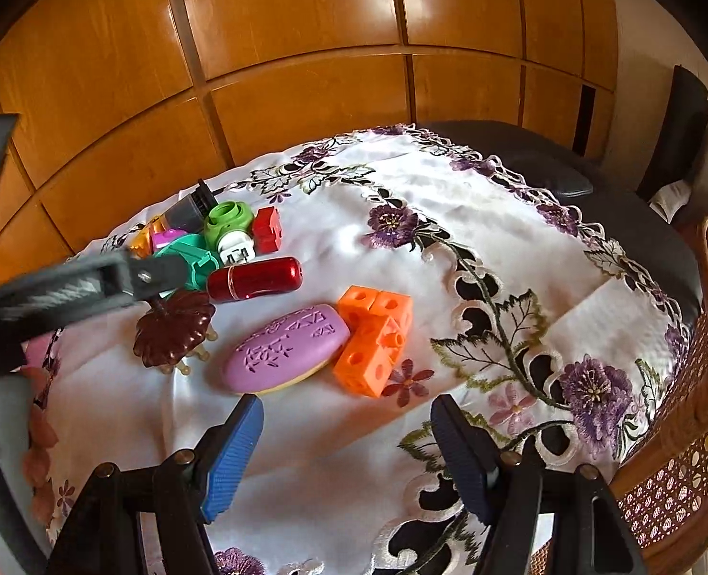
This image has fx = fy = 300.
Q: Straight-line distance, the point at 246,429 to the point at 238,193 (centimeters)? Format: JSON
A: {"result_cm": 33.3}
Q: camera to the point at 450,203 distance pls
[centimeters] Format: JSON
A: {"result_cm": 27.6}
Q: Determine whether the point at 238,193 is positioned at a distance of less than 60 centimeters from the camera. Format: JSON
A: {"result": true}
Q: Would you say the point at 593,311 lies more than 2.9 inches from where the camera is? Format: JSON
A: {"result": true}
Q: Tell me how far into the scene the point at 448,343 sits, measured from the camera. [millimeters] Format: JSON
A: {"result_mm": 163}
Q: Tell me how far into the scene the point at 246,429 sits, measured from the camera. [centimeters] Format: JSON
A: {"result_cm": 8.8}
